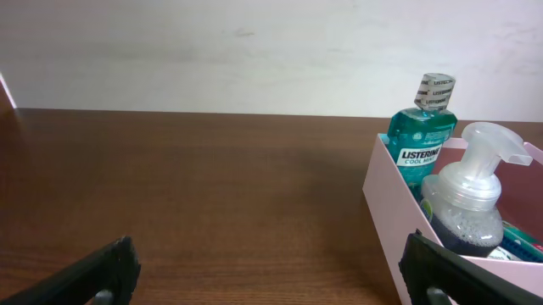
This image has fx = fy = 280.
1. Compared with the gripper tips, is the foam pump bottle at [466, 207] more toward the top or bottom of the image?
top
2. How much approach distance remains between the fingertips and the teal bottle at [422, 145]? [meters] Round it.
0.21 meters
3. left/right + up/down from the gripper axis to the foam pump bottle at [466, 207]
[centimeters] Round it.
right: 15 centimeters / down: 6 centimeters
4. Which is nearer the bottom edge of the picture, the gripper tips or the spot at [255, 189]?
the gripper tips
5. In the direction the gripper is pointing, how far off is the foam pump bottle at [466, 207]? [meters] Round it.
0.10 meters
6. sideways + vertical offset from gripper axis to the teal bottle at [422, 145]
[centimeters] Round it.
right: 17 centimeters / down: 6 centimeters
